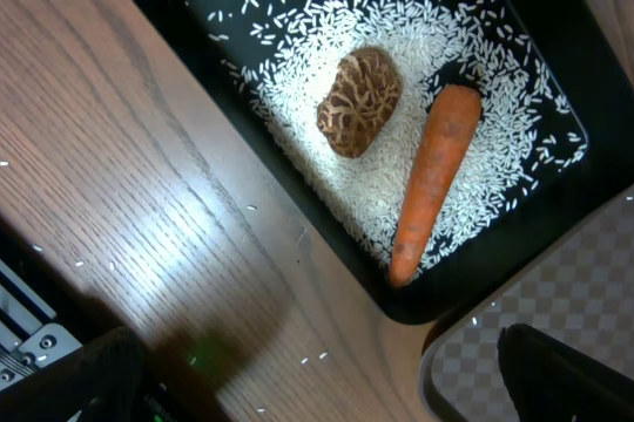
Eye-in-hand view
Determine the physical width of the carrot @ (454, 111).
I'd estimate 1.0 inches.
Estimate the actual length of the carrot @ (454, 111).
Around 5.3 inches, longest side.
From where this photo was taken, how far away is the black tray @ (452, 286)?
Roughly 10.3 inches.
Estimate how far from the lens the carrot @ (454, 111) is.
Estimated at 8.7 inches.
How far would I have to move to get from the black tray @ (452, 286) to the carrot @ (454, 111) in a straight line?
I'd say 4.6 inches.
